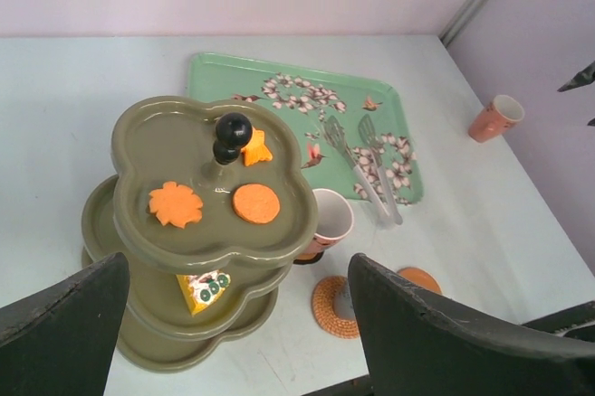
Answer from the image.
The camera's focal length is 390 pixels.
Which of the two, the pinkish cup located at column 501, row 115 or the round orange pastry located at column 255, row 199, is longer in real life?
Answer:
the pinkish cup
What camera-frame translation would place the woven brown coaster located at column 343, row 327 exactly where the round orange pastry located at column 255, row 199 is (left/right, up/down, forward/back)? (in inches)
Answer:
left: 5.6 inches, up: 7.2 inches and back: 9.1 inches
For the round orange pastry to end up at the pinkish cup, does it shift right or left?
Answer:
right
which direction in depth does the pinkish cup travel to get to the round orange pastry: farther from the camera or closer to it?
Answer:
closer
